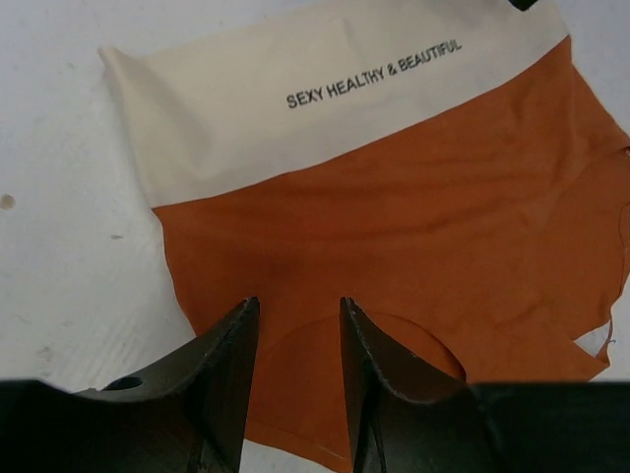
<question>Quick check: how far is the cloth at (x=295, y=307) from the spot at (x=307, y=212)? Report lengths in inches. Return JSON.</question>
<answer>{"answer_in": 2.0}</answer>
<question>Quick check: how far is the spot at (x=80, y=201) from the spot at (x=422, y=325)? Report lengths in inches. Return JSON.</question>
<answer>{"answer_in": 7.4}</answer>
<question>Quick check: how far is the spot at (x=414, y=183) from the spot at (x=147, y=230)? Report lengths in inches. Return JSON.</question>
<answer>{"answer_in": 5.8}</answer>
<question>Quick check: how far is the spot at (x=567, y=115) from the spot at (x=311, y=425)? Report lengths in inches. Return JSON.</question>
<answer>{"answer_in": 10.3}</answer>
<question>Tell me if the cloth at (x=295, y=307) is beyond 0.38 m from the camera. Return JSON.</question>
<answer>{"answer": false}</answer>
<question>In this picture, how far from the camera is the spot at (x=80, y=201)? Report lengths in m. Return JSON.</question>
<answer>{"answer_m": 0.175}</answer>
